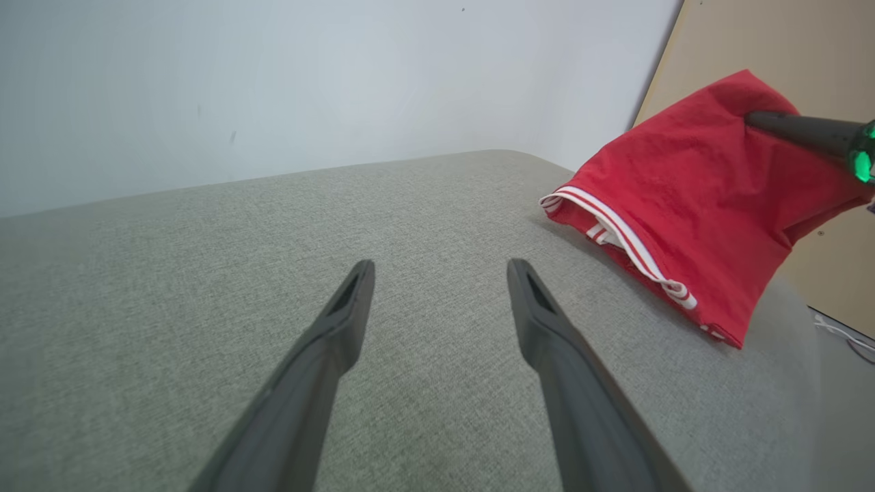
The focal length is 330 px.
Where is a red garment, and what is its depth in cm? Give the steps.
Position in the image: (700, 195)
Endpoints: (633, 128), (783, 259)
Apparent span = √((783 − 633)² + (259 − 128)²) = 199 px
Actual span ≈ 15.3 cm
Distance from the camera = focal length × actual span ÷ apparent span = 330 × 15.3 ÷ 199 = 25.4 cm
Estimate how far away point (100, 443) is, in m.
0.10
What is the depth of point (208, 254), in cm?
19.6
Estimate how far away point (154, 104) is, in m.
0.35
